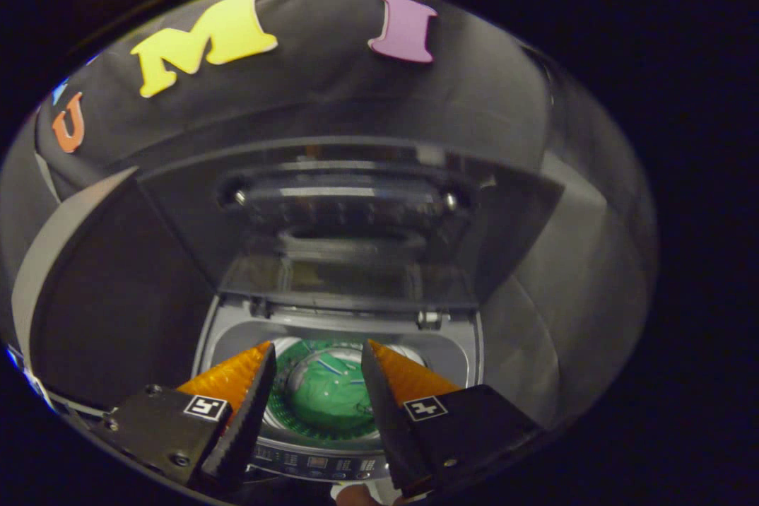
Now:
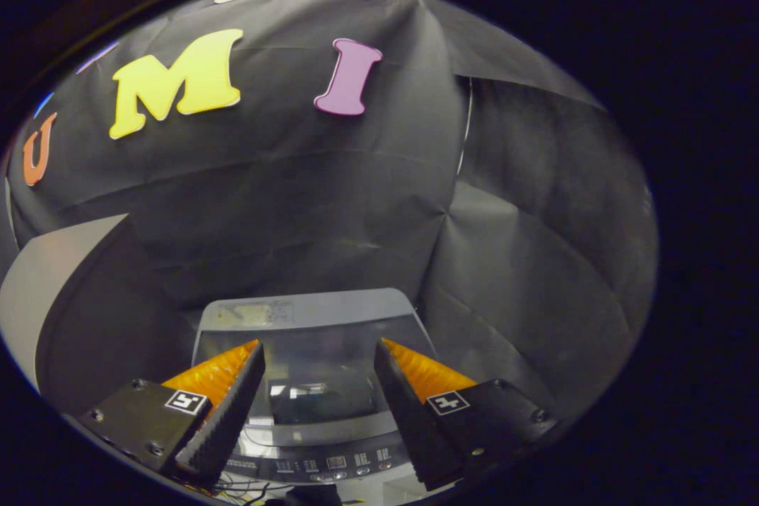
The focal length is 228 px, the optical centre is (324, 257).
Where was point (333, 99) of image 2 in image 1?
[392, 44]
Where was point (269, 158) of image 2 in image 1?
[324, 101]
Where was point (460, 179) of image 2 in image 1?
[549, 149]
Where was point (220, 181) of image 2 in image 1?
[268, 127]
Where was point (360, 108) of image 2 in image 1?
[427, 56]
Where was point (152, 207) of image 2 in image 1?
[195, 158]
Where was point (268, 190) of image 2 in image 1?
[325, 135]
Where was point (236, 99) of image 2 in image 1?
[272, 44]
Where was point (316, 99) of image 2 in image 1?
[371, 42]
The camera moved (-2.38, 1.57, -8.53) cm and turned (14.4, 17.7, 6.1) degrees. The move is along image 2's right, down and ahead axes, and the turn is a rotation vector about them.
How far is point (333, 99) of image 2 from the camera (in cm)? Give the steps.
In image 1: (392, 44)
Lens distortion: too large to triangulate
Estimated depth ≈ 44.5 cm
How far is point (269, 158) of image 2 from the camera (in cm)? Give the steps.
In image 1: (324, 101)
Lens distortion: too large to triangulate
Estimated depth ≈ 53.4 cm
